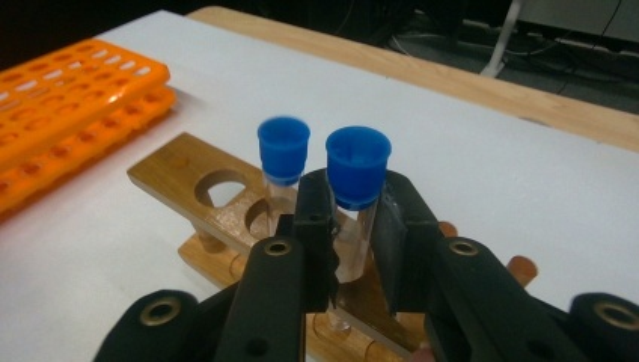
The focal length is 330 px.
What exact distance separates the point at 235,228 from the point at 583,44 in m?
2.166

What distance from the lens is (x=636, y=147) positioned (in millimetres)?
301

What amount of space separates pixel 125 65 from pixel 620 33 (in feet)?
5.473

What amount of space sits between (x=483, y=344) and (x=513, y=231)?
0.667 feet

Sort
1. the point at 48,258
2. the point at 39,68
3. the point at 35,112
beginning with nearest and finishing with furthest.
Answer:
the point at 48,258
the point at 35,112
the point at 39,68

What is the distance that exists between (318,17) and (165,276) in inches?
58.20

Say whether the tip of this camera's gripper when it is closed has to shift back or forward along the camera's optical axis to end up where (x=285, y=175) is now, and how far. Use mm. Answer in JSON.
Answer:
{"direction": "back", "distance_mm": 19}

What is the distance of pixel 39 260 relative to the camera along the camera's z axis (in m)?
0.217

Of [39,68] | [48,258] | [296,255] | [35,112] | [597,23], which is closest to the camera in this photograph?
[296,255]

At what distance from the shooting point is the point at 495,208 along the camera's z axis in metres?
0.234

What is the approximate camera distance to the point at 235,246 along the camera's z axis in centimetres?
12.6

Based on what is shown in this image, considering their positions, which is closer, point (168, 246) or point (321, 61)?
point (168, 246)

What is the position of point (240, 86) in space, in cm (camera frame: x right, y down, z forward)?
(-8.5, -10.2, 35.7)

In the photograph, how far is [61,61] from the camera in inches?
12.16

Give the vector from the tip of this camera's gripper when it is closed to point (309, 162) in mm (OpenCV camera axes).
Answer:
(-16, -22, 160)

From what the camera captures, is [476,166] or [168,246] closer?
[168,246]

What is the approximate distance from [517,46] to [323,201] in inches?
81.30

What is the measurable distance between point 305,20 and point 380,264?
1569 millimetres

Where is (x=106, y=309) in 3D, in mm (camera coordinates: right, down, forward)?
(-126, 77, 192)

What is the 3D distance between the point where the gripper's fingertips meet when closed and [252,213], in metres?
0.042

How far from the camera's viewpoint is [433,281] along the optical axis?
73 mm

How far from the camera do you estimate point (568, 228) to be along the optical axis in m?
0.220

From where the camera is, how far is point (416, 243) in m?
0.072

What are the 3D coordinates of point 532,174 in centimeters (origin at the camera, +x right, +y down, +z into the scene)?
(16.8, -0.5, 25.5)

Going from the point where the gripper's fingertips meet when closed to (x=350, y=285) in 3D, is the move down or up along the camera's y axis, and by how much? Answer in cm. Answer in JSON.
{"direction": "down", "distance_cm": 2.3}

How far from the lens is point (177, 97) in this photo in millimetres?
346

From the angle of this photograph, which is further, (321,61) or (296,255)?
(321,61)
